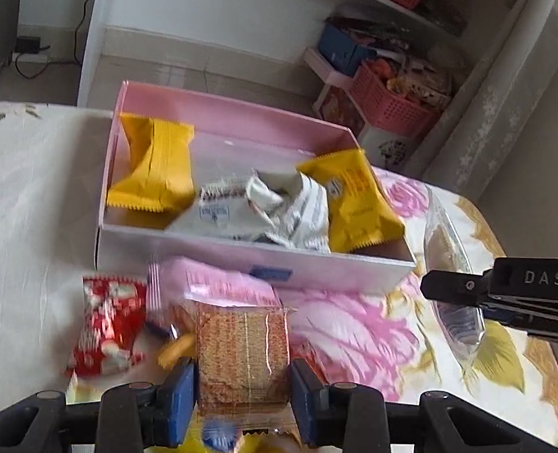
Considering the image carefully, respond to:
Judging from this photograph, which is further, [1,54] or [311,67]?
[311,67]

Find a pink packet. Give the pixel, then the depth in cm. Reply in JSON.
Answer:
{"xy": [211, 282], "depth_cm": 25.5}

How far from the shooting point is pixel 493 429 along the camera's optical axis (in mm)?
74

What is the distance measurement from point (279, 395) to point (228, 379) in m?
0.019

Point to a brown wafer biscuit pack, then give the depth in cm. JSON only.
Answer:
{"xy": [242, 358], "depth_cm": 14.1}

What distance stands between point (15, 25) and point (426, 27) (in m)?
1.150

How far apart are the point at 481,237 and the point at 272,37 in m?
0.952

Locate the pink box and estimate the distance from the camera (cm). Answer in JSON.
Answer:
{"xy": [223, 249], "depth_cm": 27.5}

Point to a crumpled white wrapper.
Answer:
(273, 212)

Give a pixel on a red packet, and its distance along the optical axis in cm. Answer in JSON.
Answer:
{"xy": [107, 333], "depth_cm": 21.3}

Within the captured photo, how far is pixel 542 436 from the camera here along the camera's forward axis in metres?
0.331

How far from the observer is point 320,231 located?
1.119 ft

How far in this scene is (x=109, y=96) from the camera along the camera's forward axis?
0.973m

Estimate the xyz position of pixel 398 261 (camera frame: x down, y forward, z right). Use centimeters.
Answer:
(2.7, 33.3, 9.8)

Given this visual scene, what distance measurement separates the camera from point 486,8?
3.226 feet

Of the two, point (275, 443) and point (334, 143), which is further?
point (334, 143)

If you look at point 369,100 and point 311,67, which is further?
point 311,67

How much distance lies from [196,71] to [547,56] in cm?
99.1

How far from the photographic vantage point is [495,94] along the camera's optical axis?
83.1cm

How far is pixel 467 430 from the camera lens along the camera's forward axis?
0.079m

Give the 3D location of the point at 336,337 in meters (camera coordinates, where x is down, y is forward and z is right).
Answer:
(0.084, 0.312, 0.045)

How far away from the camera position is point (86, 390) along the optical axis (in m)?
0.196
